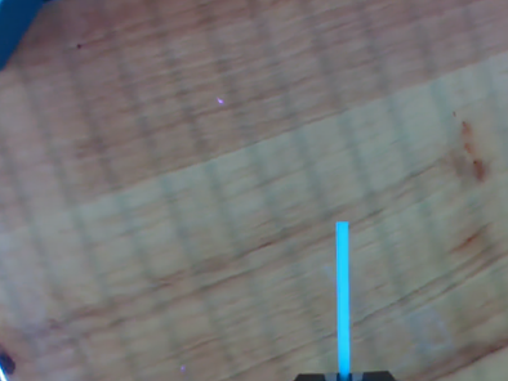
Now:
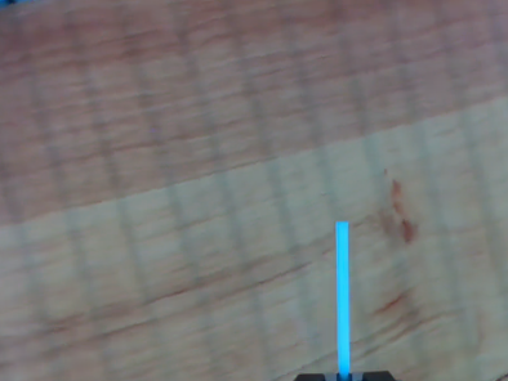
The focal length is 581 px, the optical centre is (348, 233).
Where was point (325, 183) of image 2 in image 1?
[396, 130]
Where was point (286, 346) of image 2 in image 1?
[371, 288]
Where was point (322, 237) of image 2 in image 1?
[396, 183]
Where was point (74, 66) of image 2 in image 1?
[153, 39]
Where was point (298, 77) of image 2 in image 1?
[363, 28]
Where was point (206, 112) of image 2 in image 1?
[279, 71]
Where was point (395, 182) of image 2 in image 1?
[464, 123]
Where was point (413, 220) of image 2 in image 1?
[484, 159]
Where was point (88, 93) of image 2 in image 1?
[169, 64]
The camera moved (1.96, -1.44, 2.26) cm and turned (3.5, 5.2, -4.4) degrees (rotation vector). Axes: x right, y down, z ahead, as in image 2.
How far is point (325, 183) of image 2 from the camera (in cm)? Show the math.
Same point in image 1: (396, 130)
Lens distortion: small
With the camera's turn undone = (396, 130) rotated by (-3.5, -5.2, 4.4) degrees = (349, 168)
Shift in x = 349 − 325 = 24 px
Pixels from centre = 349 − 348 = 1 px
Depth = (focal length × move right − pixels from centre × move ahead) / shift = (581 × 1.96 − 1 × 2.26) / 24 = (1138.76 − 2.26) / 24 = 1136.5 / 24 = 47.4 cm
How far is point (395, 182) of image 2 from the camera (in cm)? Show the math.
Same point in image 1: (464, 123)
Lens distortion: small
With the camera's turn undone = (464, 123) rotated by (-3.5, -5.2, 4.4) degrees = (416, 168)
Shift in x = 416 − 395 = 21 px
Pixels from centre = 416 − 348 = 68 px
Depth = (focal length × move right − pixels from centre × move ahead) / shift = (581 × 1.96 − 68 × 2.26) / 21 = (1138.76 − 153.68) / 21 = 985.08 / 21 = 46.9 cm
